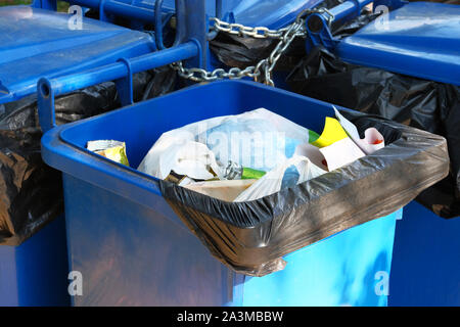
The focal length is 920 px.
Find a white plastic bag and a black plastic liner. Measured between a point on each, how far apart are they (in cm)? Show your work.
White plastic bag: pixel (228, 143), depth: about 186.6 cm
Black plastic liner: pixel (315, 200), depth: about 155.1 cm
Offset across the image: about 18.0 cm
Depth offset = 186.6 - 155.1 = 31.5 cm
Total distance = sqrt(offset across the image^2 + depth offset^2) = sqrt(18.0^2 + 31.5^2) = 36.3 cm
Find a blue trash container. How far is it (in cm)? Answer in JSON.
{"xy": [165, 246], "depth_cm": 164.4}
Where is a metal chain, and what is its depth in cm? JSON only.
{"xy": [255, 33], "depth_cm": 223.4}
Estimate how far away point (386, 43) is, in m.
2.112
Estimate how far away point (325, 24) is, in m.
2.184
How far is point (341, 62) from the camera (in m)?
2.127
